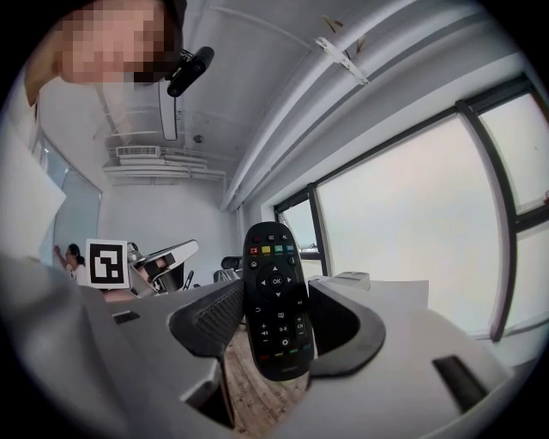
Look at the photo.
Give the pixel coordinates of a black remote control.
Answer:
(276, 292)
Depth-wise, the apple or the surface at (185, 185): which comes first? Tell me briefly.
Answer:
No apple in view, so I can't say.
